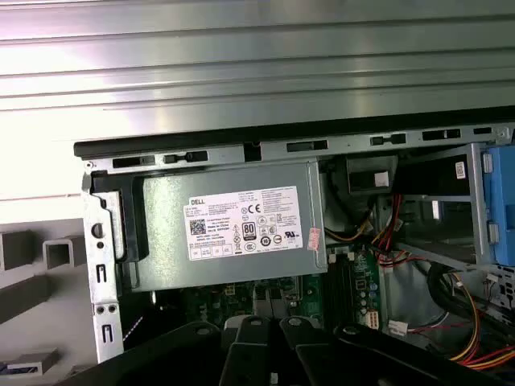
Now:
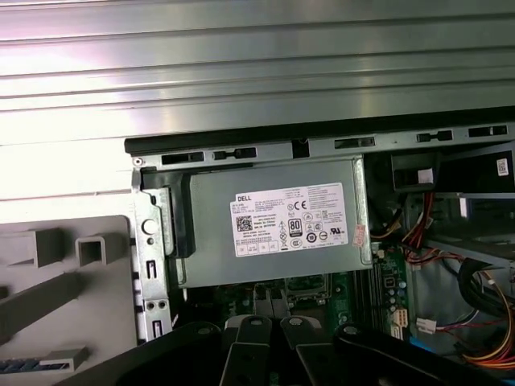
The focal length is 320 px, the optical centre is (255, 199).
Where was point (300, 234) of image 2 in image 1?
[254, 237]
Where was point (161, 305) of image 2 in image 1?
[111, 310]
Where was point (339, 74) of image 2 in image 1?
[311, 76]
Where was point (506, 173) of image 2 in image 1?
[463, 176]
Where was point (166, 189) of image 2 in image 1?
[116, 192]
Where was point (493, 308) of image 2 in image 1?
[461, 310]
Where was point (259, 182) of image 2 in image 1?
[213, 186]
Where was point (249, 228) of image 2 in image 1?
[203, 232]
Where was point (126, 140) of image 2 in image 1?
[77, 143]
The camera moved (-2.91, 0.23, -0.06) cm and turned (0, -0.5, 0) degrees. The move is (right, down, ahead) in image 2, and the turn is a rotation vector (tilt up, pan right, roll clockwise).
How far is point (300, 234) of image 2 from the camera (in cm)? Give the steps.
In image 1: (254, 237)
Lens distortion: small
With the camera's turn undone = (254, 237) rotated by (0, 0.5, 0) degrees = (257, 237)
Parallax in x = 257 - 300 = -43 px
Pixels from centre = 257 - 255 = 2 px
Depth = (focal length × move right - pixels from centre × move ahead) / parallax = (320 × (-2.91) - 2 × (-0.06)) / (-43) = (-931.2 - (-0.12)) / (-43) = -931.08 / (-43) = 21.7 cm
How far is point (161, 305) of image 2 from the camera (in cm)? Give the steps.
In image 1: (111, 310)
Lens distortion: small
With the camera's turn undone = (111, 310) rotated by (0, 0.5, 0) degrees = (114, 310)
Parallax in x = 114 - 161 = -47 px
Pixels from centre = 114 - 255 = -141 px
Depth = (focal length × move right - pixels from centre × move ahead) / parallax = (320 × (-2.91) - (-141) × (-0.06)) / (-47) = (-931.2 - 8.46) / (-47) = -939.66 / (-47) = 20.0 cm
